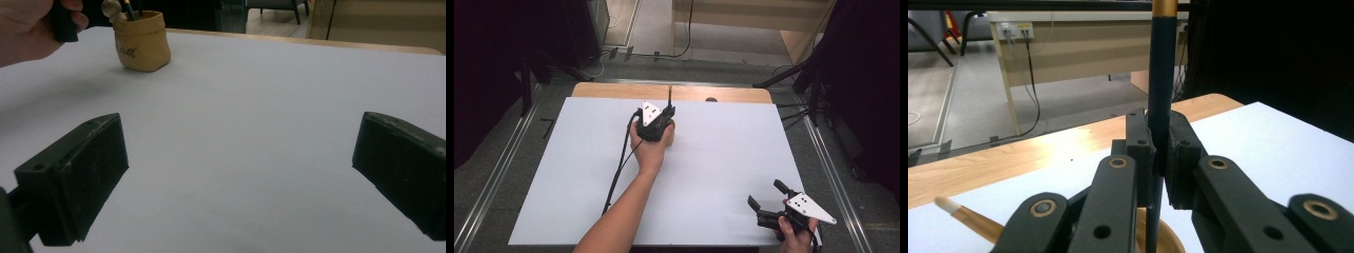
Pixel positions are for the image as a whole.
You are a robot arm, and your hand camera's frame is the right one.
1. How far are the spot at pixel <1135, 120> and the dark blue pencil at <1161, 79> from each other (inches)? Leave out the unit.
0.9
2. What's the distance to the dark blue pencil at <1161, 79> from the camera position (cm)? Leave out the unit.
8.6
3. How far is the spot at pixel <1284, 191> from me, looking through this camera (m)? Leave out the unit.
0.263
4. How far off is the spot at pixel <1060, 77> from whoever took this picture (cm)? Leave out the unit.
143.4
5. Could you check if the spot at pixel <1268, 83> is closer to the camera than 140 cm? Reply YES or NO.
YES
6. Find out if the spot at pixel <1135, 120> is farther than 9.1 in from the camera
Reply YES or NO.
NO
